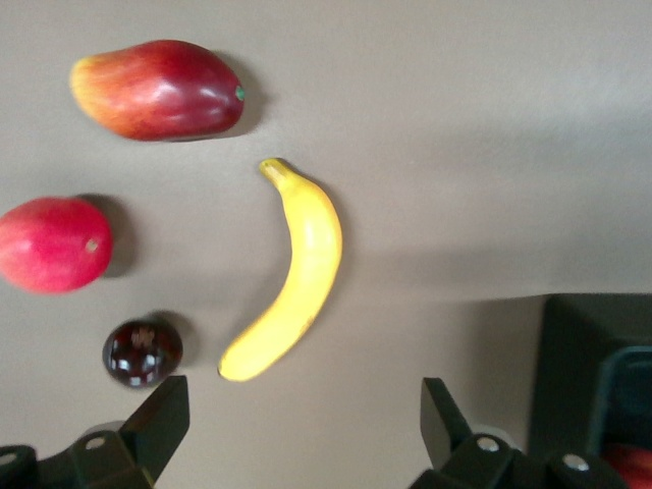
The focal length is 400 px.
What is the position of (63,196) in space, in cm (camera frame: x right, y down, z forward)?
(-23.0, -4.6, 33.9)

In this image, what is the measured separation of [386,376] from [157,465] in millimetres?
257

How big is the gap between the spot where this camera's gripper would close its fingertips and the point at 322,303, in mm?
147

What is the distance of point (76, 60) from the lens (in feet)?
1.013

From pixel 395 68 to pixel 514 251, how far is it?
0.557ft

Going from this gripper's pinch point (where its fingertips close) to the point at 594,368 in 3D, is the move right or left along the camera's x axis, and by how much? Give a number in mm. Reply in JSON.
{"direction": "right", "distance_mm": 174}

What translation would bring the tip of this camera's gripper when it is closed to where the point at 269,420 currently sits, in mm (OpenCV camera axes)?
(-47, 102, 214)

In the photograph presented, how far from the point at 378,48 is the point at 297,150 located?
95 mm

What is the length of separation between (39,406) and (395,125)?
0.440 m

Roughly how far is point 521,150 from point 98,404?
451 mm

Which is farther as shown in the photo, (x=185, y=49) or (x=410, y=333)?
(x=410, y=333)

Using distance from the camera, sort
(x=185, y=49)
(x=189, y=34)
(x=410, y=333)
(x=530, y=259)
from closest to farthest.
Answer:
(x=185, y=49) → (x=189, y=34) → (x=530, y=259) → (x=410, y=333)

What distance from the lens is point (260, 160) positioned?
1.039ft

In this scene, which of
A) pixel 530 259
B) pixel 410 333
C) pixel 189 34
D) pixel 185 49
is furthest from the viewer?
pixel 410 333

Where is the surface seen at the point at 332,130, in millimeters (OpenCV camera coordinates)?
(3, -91, 305)

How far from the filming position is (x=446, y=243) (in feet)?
1.048

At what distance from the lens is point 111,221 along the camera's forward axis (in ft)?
1.118

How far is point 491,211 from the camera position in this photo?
0.310 meters

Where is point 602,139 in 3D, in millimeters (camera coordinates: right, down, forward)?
(202, -81, 289)

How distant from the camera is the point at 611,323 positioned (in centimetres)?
25.7

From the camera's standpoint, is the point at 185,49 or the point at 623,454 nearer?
the point at 185,49

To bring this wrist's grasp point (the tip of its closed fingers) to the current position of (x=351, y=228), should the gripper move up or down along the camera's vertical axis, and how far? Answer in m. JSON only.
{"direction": "up", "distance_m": 0.079}

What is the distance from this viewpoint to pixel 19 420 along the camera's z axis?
40.4 centimetres

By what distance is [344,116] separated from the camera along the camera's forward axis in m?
0.302

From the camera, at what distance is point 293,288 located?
303mm

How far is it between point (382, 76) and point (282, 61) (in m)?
0.076
